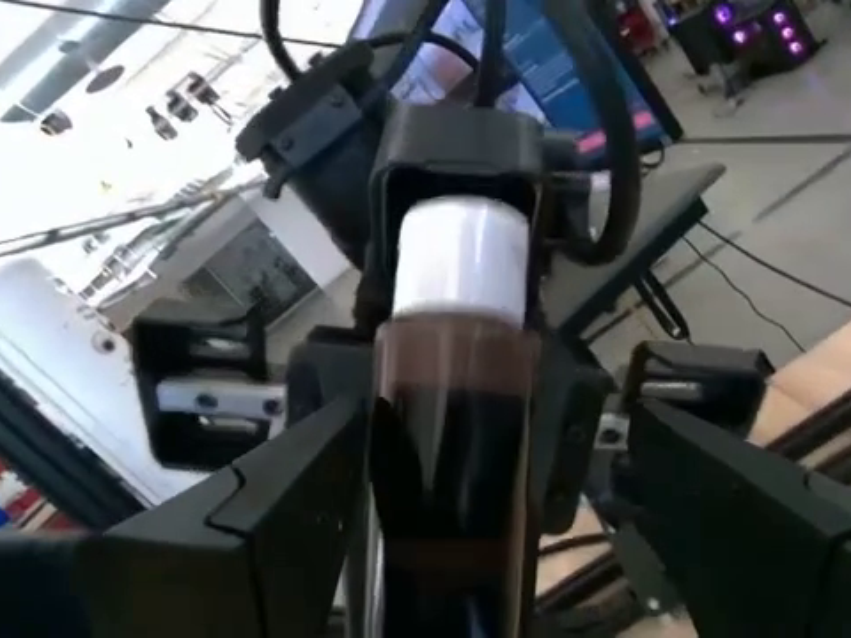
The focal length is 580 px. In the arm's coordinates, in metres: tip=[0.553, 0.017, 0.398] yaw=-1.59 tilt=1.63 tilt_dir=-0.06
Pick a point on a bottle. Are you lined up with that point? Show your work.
Bottle: at (454, 348)
Going straight down, the gripper lands at: (500, 418)
Error right in the picture ≈ 0.003 m
Error up in the picture ≈ -0.005 m, ignoring height (the point only appears above the landing spot because of the viewpoint)
Picture right, in the arm's axes = (cos(yaw), sin(yaw)) = (cos(-1.59), sin(-1.59)) = (-0.019, -1.000)
Picture up, in the arm's axes = (-sin(yaw), cos(yaw)) = (1.000, -0.019)
Move = error right × picture right + error up × picture up = 0.003 × (-0.019, -1.000) + (-0.005) × (1.000, -0.019) = (-0.005, -0.003) m
New position = tip + move = (0.553, 0.017) + (-0.005, -0.003) = (0.548, 0.014) m
Length of the move = √((-0.005)² + (-0.003)²) = 0.006 m
Lined up (within 0.02 m)? 0.006 < 0.02, so yes
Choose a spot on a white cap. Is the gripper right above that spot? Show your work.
White cap: at (463, 240)
Going straight down, the gripper lands at: (500, 418)
Error right in the picture ≈ 0.015 m, ignoring height (the point only appears left of the landing spot because of the viewpoint)
Error up in the picture ≈ 0.010 m
Picture right, in the arm's axes = (cos(yaw), sin(yaw)) = (cos(-1.59), sin(-1.59)) = (-0.019, -1.000)
Picture up, in the arm's axes = (-sin(yaw), cos(yaw)) = (1.000, -0.019)
Move = error right × picture right + error up × picture up = 0.015 × (-0.019, -1.000) + 0.010 × (1.000, -0.019) = (0.010, -0.015) m
New position = tip + move = (0.553, 0.017) + (0.010, -0.015) = (0.563, 0.002) m
Length of the move = √(0.010² + (-0.015)²) = 0.018 m
Lined up (within 0.02 m)? 0.018 < 0.02, so yes
